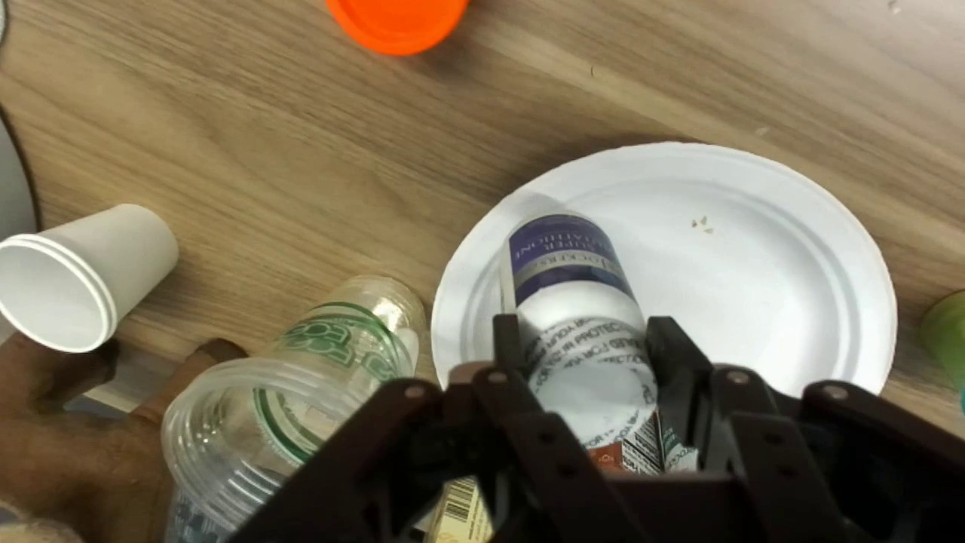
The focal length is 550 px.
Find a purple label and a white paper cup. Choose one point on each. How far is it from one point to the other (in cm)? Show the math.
Purple label: pixel (561, 247), depth ~ 19.2 cm
White paper cup: pixel (81, 268), depth ~ 25.2 cm
Gap across the image ~ 21.0 cm
Depth gap = 25.2 - 19.2 = 6.0 cm
Distance = sqrt(gap across the image**2 + depth gap**2) = sqrt(21.0**2 + 6.0**2) = 21.8 cm
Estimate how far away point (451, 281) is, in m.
0.270
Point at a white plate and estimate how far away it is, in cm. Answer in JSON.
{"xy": [752, 261], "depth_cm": 26.0}
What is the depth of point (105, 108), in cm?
28.0
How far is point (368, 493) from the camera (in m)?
0.092
